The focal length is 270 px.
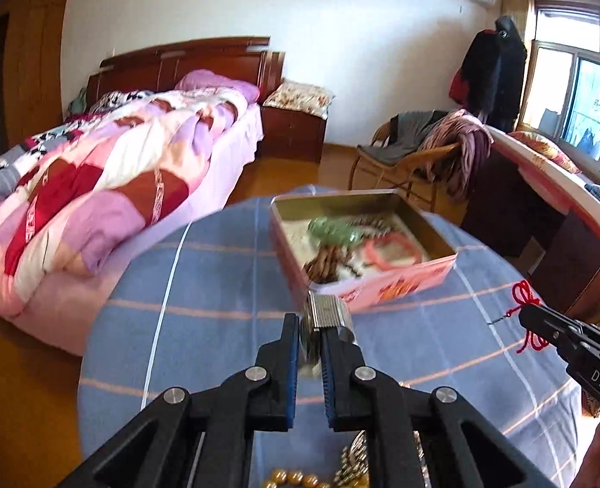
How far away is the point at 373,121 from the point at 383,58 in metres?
0.65

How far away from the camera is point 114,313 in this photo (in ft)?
0.69

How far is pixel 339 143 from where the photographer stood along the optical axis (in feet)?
7.97

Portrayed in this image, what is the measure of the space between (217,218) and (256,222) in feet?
0.18

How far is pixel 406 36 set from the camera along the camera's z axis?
1.72 meters

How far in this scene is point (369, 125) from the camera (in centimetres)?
230.1

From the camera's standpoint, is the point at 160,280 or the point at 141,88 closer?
the point at 160,280

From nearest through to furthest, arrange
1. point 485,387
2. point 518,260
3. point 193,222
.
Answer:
point 485,387
point 193,222
point 518,260

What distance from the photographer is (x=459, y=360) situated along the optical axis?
218 mm

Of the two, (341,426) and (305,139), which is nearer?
(341,426)

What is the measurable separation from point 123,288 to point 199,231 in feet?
0.40

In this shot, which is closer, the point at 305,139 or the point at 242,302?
the point at 242,302

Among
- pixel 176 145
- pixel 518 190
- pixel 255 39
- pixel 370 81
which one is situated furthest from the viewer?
pixel 370 81

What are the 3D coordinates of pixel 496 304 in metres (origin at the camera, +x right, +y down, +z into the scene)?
(0.262, 0.078, 0.277)

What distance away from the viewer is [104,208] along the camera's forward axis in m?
0.43

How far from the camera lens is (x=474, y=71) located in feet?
4.79

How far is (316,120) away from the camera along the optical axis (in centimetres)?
195.2

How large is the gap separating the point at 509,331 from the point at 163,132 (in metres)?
1.00

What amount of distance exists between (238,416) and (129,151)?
0.86 meters

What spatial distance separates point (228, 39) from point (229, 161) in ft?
4.89

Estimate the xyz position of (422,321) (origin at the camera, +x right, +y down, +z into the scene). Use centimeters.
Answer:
(13.2, 8.3, 25.8)

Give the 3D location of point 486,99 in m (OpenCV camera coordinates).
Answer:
(1.441, -1.150, 1.462)

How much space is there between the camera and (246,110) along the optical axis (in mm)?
1632
